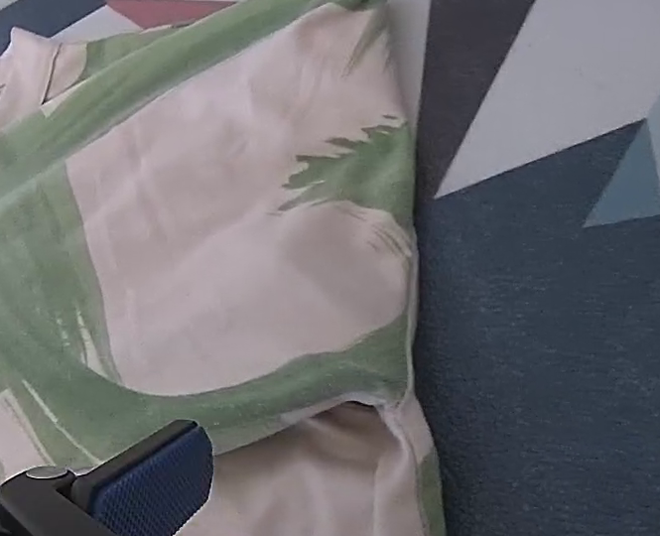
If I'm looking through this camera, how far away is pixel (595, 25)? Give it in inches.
11.2 inches
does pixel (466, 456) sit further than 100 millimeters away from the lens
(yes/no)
Yes
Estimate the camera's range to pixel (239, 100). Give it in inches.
11.4 inches
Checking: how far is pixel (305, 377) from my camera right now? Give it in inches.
8.0 inches
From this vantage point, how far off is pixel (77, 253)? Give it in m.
0.275 meters
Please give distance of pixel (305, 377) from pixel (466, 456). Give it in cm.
5.2 centimeters
